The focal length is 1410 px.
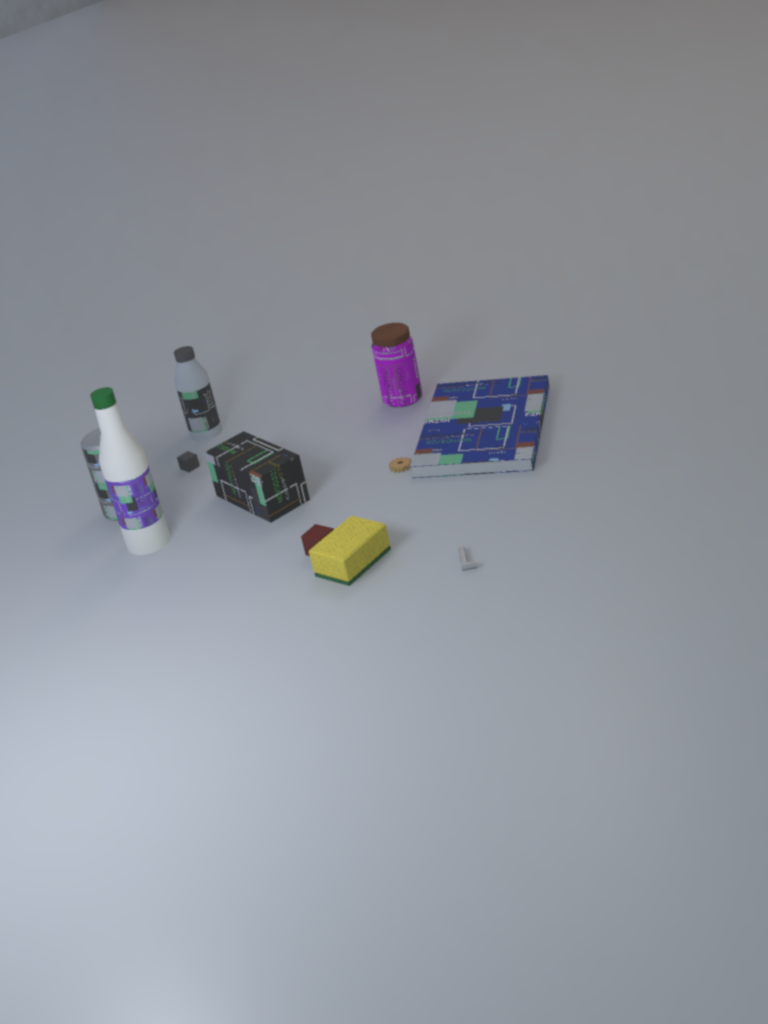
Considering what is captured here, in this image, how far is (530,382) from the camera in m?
2.09

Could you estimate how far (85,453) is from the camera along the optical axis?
1946 mm

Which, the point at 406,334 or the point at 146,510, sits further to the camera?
the point at 406,334

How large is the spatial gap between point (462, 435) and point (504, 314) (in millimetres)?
446

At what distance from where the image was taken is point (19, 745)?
159.3 cm

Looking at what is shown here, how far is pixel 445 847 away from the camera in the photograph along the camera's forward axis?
4.389ft

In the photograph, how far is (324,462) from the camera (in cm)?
203.4

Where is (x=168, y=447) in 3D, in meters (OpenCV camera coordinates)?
(-0.330, -0.099, 2.166)

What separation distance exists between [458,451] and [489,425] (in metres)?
0.08

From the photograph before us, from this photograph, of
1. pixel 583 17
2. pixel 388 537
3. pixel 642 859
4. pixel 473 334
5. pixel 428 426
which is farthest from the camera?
pixel 583 17

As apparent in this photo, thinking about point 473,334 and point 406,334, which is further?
point 473,334

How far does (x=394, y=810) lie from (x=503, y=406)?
0.80 meters

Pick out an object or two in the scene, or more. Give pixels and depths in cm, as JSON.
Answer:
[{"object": "jar", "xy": [396, 365], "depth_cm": 209.6}, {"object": "bottle", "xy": [128, 479], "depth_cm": 184.5}]

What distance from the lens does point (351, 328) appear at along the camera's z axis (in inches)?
95.63

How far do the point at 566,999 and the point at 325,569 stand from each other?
715mm

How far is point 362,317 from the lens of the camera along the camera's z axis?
246.1 cm

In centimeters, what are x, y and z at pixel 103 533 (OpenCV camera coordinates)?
(-39.2, 3.0, 197.3)

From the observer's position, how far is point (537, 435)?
1.96 meters
